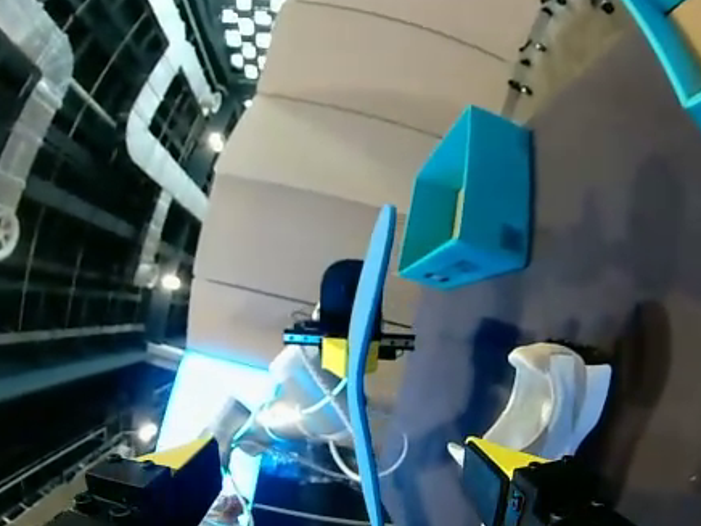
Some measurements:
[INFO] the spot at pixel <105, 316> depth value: 4.76 m.
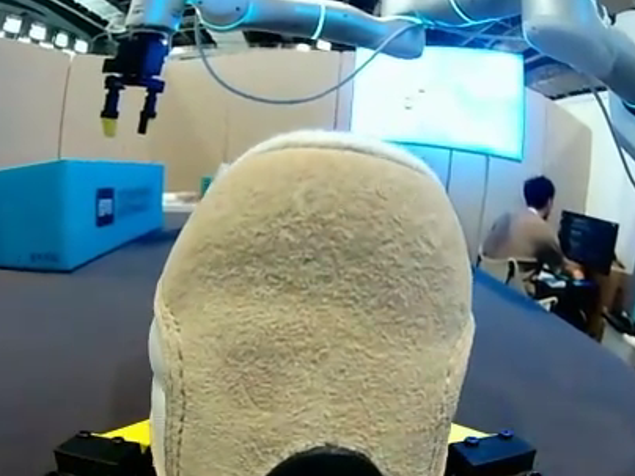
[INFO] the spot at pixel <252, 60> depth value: 2.27 m.
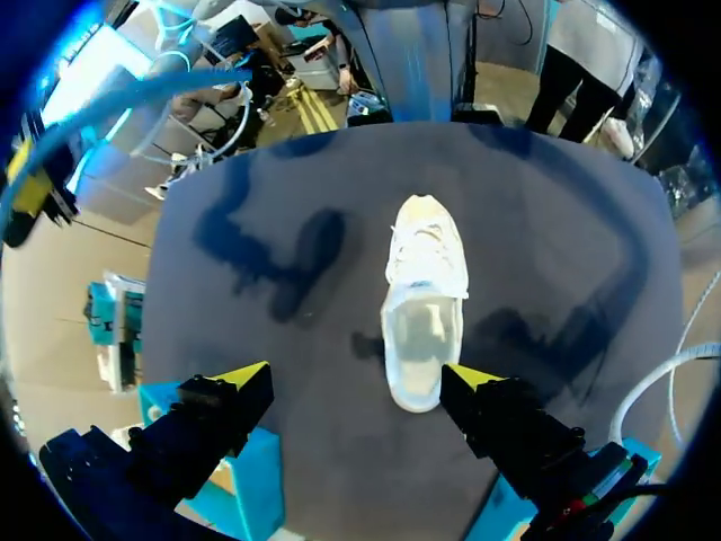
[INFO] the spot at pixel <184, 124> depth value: 1.13 m.
